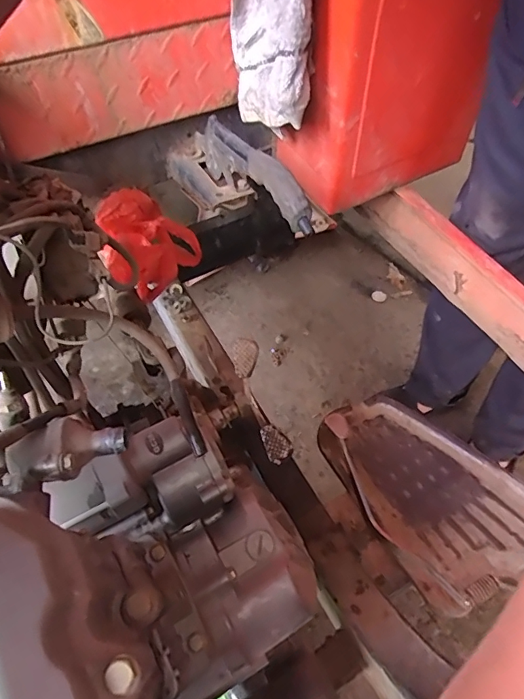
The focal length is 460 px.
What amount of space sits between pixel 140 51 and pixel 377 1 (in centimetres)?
28.5

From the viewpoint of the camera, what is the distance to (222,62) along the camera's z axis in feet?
2.060

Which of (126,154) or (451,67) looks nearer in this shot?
(451,67)

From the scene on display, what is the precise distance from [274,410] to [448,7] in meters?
0.735

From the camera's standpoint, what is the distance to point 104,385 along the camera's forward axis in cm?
104.5

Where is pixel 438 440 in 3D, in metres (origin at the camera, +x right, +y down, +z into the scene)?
(0.236, 0.122, 0.615)

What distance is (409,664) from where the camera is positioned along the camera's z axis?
0.409m

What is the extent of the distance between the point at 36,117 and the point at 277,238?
0.591 meters

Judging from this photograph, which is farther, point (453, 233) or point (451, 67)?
point (453, 233)

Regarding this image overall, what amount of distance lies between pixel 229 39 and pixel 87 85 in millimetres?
199

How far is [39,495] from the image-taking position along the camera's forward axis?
0.245 meters

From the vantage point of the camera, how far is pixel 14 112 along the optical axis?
1.790 feet

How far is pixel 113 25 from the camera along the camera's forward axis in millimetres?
533

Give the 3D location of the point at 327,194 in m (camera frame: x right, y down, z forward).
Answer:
(0.095, -0.226, 0.667)

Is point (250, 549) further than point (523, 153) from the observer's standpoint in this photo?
No

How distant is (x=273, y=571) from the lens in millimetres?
352

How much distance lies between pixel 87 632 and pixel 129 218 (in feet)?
1.881

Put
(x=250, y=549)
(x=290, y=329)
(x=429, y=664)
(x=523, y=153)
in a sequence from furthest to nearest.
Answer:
(x=290, y=329), (x=523, y=153), (x=429, y=664), (x=250, y=549)

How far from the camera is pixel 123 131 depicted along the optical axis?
2.051 ft

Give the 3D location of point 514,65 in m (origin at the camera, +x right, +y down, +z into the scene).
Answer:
(0.278, -0.313, 0.505)

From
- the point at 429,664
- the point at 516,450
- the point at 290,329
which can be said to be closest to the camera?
the point at 429,664

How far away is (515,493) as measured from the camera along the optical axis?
1.826ft

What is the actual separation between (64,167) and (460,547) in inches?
27.91
